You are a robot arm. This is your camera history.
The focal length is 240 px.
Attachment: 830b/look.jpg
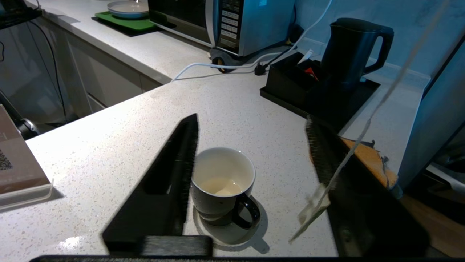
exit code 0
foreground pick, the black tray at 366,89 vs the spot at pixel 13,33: The black tray at 366,89
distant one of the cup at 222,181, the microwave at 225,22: The microwave
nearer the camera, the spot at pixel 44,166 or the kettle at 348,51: The spot at pixel 44,166
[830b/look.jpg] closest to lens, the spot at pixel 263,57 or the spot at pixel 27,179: The spot at pixel 27,179
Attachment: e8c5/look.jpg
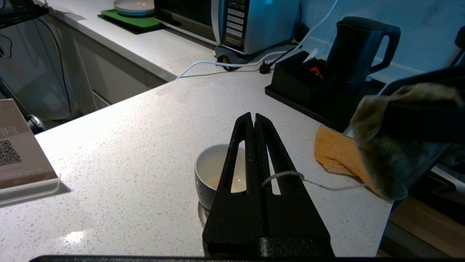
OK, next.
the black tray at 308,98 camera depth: 59.0 cm
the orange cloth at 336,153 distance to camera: 47.8 cm
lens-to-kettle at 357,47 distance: 66.1 cm
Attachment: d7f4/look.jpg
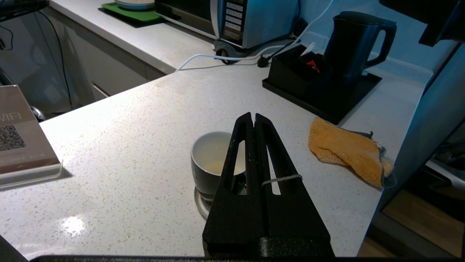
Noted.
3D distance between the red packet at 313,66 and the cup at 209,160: 51.3 cm
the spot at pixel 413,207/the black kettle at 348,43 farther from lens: The spot at pixel 413,207
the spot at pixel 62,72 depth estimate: 157.3 cm
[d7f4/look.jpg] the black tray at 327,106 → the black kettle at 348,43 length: 21.5 cm
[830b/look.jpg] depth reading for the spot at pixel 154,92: 64.0 cm
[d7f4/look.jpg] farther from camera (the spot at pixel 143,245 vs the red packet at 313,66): The red packet at 313,66
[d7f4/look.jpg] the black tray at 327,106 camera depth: 62.1 cm
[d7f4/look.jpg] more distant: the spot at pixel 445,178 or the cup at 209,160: The spot at pixel 445,178
